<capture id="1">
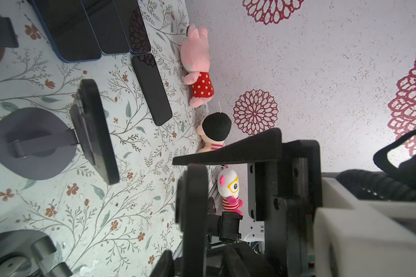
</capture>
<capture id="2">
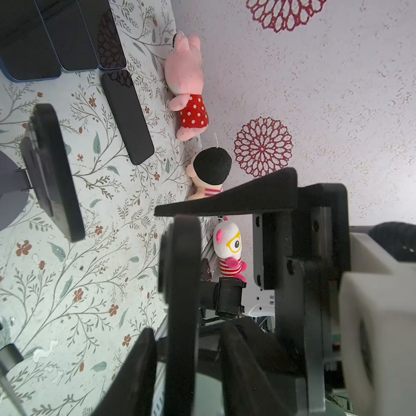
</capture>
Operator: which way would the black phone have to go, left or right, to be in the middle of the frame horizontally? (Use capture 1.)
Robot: Right
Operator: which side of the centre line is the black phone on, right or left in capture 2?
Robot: Left
